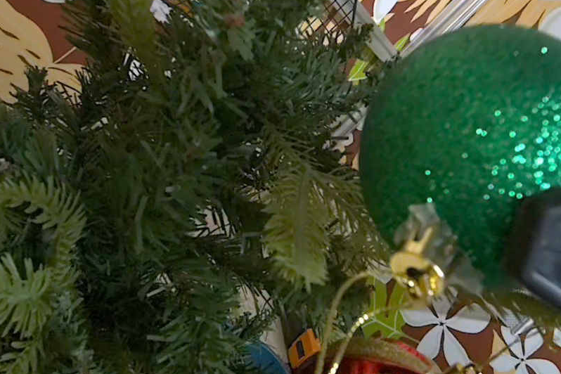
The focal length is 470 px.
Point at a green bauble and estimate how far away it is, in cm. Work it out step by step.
Pixel: (495, 119)
Edge pixels: (400, 60), (530, 194)
Size in the image = √((530 − 400)² + (194 − 60)²) = 187 px
Physical size ≈ 3.8 cm
Distance = focal length × physical size / size in the image = 470 × 3.8 / 187 = 9.6 cm
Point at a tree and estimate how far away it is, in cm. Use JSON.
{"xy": [154, 214], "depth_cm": 17.7}
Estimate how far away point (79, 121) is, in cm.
27.1
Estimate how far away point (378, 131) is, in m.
0.103
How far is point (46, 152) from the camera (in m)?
0.187
